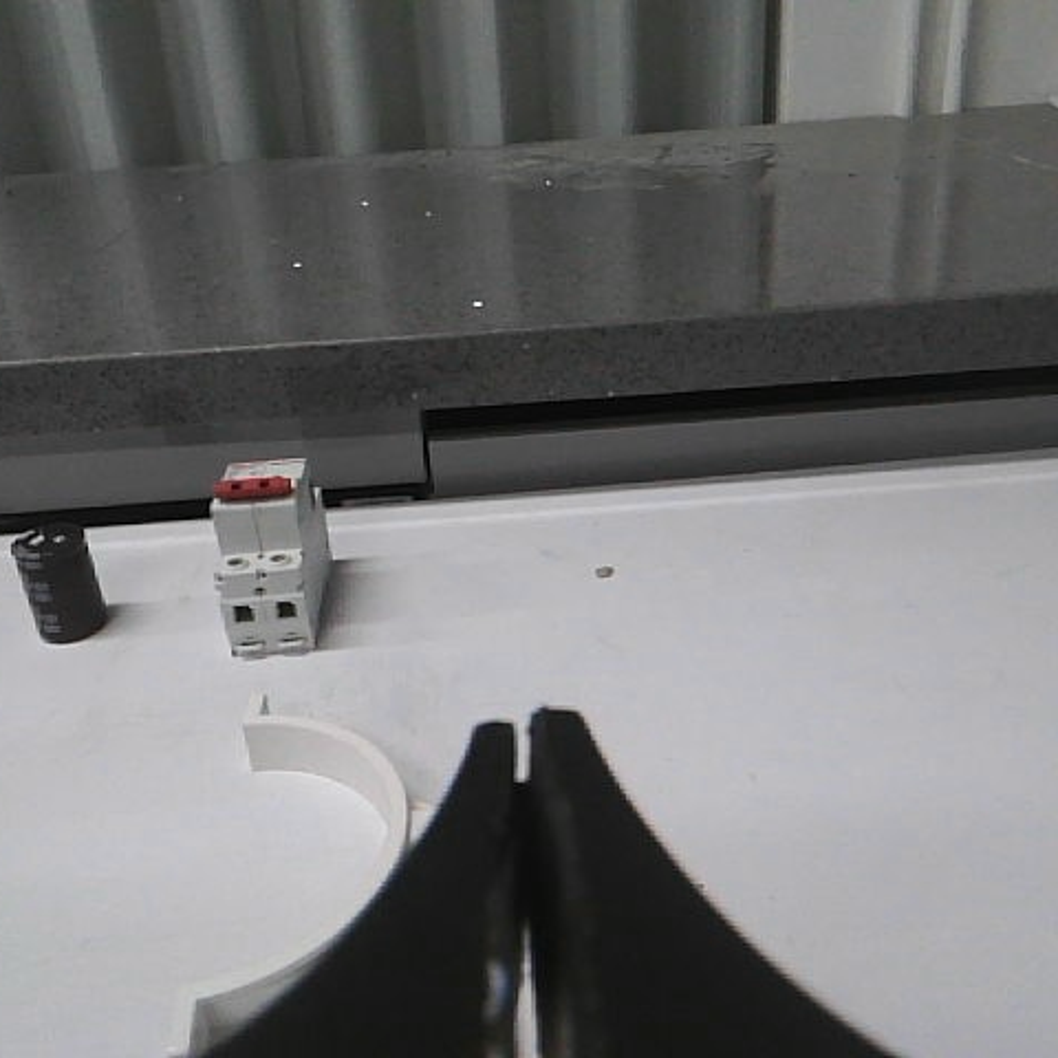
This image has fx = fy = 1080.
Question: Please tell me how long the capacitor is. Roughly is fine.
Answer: Approx. 0.05 meters

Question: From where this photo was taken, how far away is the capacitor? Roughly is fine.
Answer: Approx. 0.47 meters

